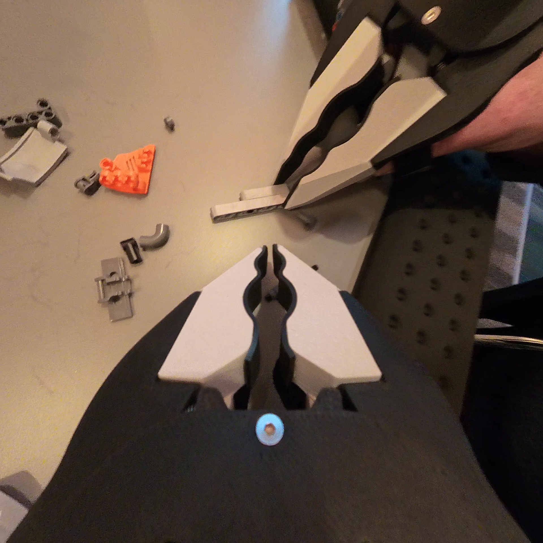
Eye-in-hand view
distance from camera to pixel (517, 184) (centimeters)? 182.8cm
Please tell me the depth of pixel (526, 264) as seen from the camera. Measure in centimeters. 166.1cm
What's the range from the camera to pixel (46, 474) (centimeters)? 11.7cm
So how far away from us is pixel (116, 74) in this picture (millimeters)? 172mm
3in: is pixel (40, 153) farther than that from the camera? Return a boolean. true
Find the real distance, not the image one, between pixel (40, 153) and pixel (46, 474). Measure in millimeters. 185mm
